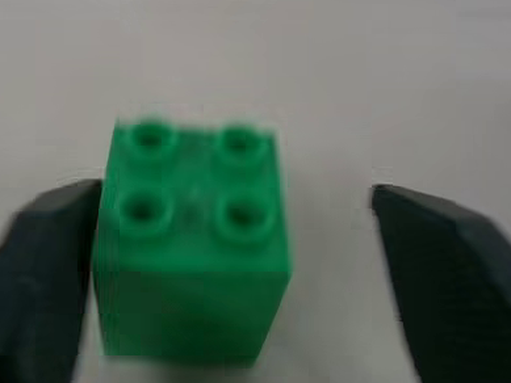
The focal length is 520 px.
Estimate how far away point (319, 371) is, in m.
0.098
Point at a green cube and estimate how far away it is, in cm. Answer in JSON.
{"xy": [193, 239], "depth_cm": 8.8}
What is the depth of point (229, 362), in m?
0.104
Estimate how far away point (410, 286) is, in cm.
8.5
